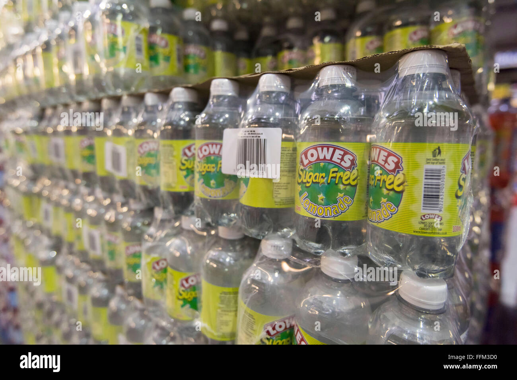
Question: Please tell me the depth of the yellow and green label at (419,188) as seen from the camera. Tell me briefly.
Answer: Estimated at 21.0cm.

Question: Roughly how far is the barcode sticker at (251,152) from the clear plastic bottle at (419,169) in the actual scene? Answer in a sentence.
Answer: It comes to 12.9cm.

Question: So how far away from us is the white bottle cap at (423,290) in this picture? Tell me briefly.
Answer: 22.9cm from the camera.

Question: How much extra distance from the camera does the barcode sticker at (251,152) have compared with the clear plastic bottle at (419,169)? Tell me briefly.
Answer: Approximately 7.2cm.

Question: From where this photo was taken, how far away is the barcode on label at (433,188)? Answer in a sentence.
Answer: The depth is 20.9cm.

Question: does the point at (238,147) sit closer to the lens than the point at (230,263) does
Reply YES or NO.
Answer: YES.

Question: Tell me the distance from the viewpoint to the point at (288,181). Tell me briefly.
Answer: 27.7cm or so.

